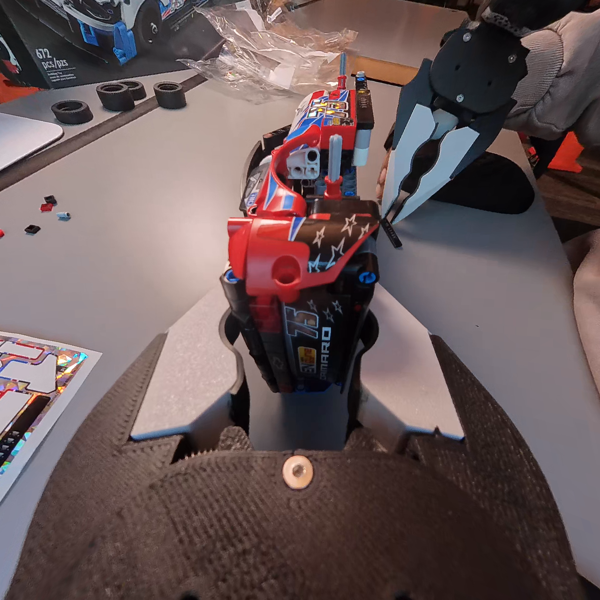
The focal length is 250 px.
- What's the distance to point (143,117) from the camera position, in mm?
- 372 millimeters
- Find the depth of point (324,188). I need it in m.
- 0.123 meters
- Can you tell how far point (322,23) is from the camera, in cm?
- 73.3 centimeters
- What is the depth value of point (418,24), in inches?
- 33.8 inches
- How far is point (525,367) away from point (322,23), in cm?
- 101.8 centimeters
